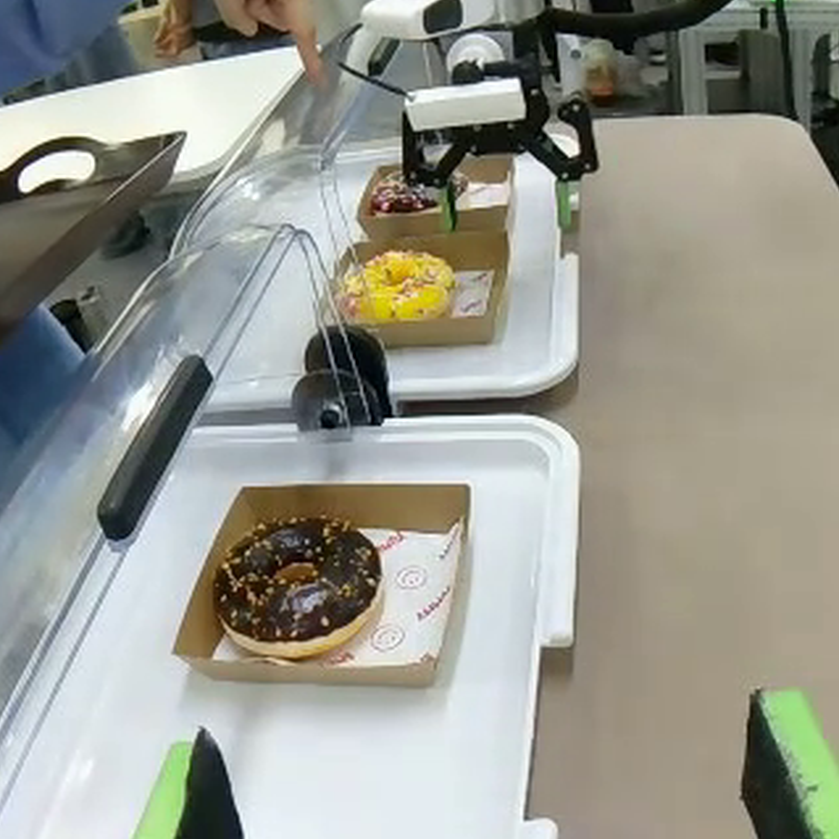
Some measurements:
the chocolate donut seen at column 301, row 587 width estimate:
0.092 m
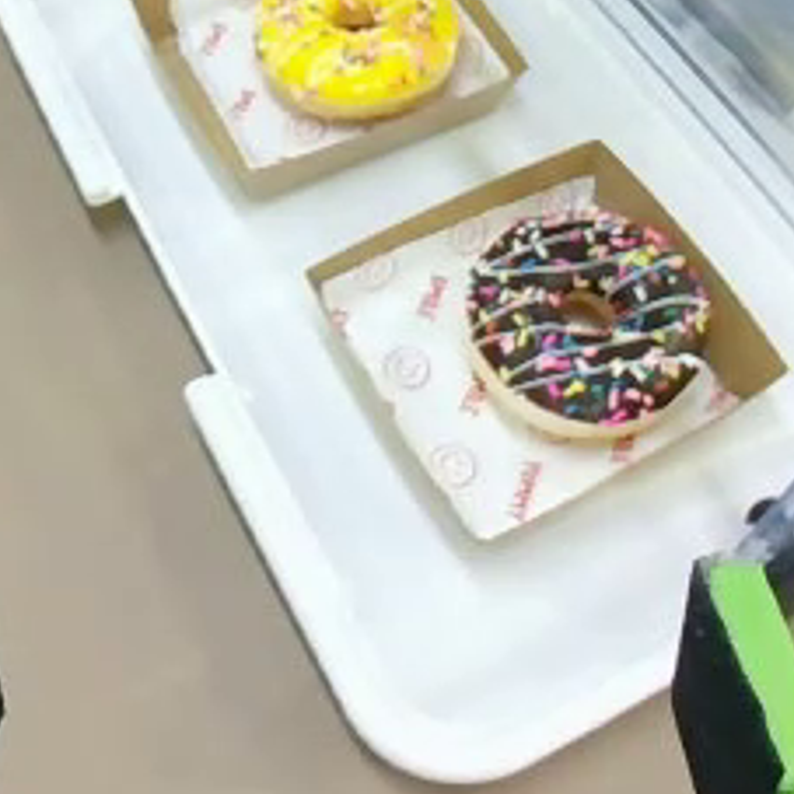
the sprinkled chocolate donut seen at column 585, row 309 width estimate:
0.090 m
